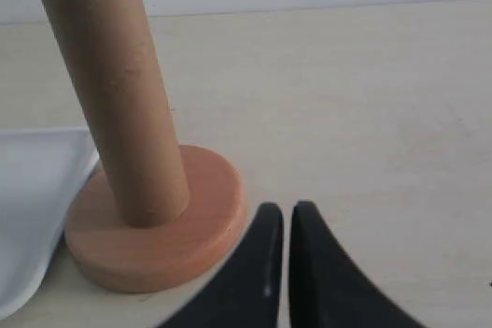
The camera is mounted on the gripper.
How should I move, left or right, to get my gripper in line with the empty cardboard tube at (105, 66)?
Left for the empty cardboard tube at (105, 66).

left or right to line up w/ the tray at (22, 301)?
Should be left.

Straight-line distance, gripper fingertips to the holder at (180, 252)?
About 19.5 centimetres from the holder at (180, 252).

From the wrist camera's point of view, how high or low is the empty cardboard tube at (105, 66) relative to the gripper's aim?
Go 1.0 centimetres up.

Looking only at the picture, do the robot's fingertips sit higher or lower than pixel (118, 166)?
The robot's fingertips are lower in the picture.

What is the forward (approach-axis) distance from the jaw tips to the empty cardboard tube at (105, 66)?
Estimated 13.5 centimetres.

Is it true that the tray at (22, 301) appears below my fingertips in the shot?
Yes.

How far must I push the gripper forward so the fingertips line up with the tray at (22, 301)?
Still 12.7 centimetres.

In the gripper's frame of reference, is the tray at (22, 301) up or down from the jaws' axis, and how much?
Go 13.6 centimetres down.

